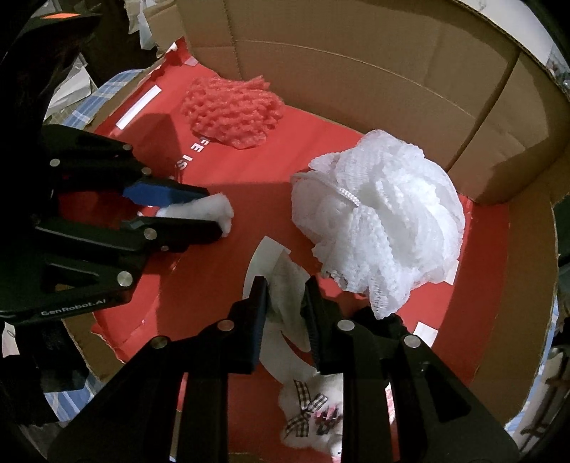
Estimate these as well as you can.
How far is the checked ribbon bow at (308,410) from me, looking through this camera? The depth is 0.090 m.
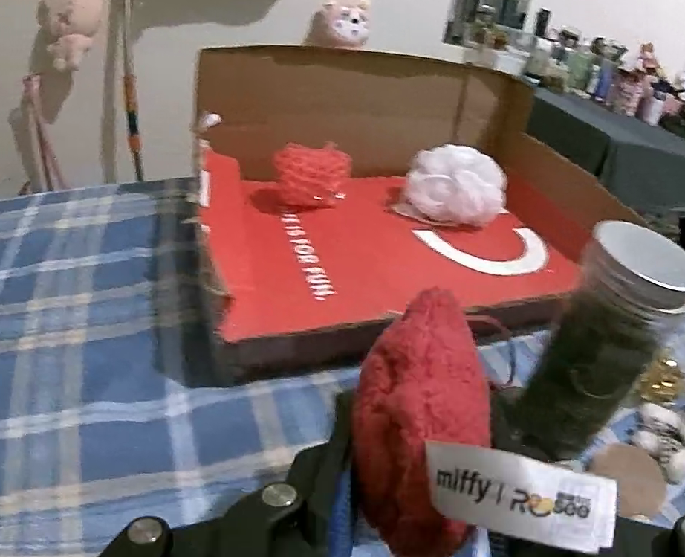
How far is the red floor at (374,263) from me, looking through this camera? The depth is 0.355 m.
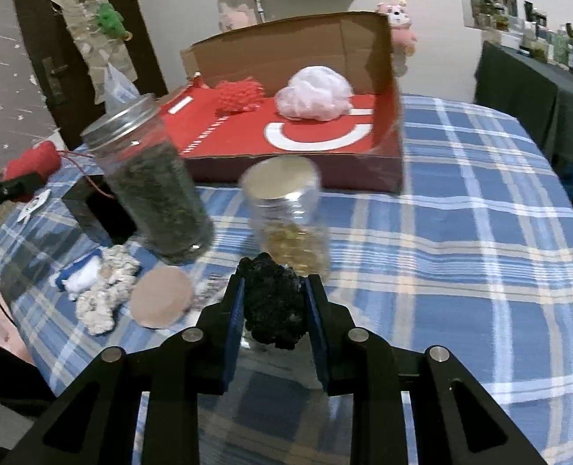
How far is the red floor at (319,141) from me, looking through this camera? The depth is 0.297 m.
